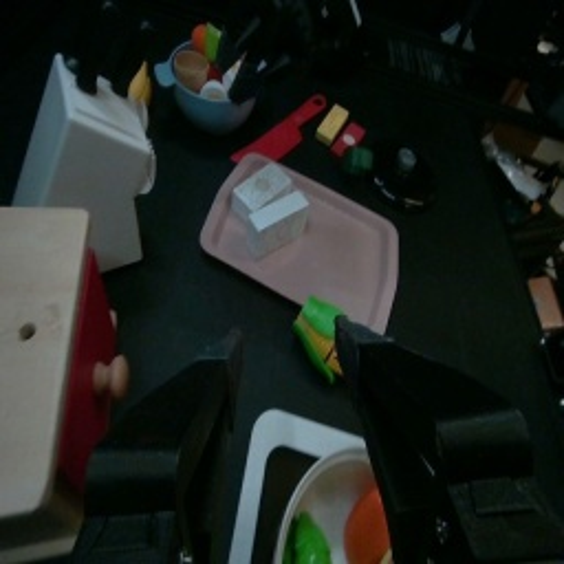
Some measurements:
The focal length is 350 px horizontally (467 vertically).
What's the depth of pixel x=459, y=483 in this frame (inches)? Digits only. 2.8
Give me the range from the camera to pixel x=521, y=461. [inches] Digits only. 2.8
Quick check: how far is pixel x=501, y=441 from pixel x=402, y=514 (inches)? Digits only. 1.6
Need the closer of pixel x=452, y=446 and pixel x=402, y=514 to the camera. pixel x=452, y=446
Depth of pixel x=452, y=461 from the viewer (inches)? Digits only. 2.8
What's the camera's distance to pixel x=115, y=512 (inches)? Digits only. 2.7
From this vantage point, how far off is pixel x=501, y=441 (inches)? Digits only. 2.8
